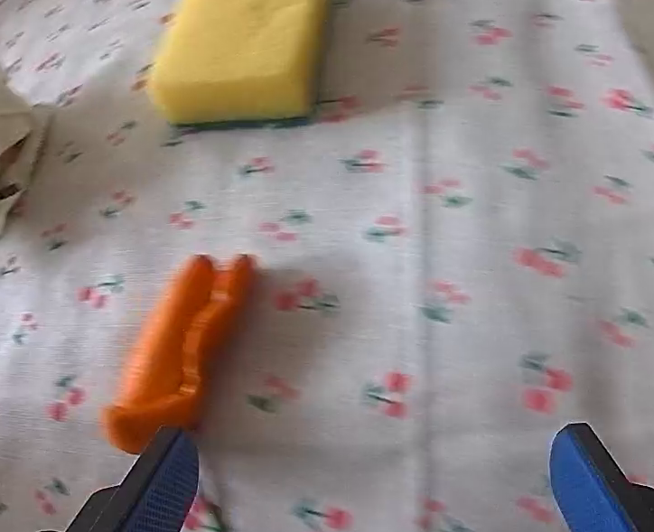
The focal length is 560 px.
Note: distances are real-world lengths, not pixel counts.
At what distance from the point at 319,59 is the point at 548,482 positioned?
0.562ft

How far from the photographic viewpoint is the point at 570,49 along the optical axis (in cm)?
21.4

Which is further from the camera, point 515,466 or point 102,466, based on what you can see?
point 102,466

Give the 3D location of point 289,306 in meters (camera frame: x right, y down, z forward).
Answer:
(-0.012, 0.013, 0.175)

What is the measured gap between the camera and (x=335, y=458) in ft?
0.49

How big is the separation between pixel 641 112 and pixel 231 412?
0.628 feet

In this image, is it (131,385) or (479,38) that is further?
(479,38)

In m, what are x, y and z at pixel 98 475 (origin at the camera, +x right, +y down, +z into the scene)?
(-0.075, 0.066, 0.161)

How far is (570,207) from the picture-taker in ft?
0.58

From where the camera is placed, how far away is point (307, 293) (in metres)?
0.18

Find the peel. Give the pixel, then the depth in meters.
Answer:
[183, 357], 0.158 meters

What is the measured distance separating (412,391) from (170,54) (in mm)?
153

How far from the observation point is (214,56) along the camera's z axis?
195mm

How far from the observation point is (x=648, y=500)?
0.07 m

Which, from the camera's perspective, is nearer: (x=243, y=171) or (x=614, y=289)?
(x=614, y=289)

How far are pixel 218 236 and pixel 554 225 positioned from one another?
115 millimetres

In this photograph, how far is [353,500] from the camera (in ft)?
0.47

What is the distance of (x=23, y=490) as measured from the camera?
16.3cm
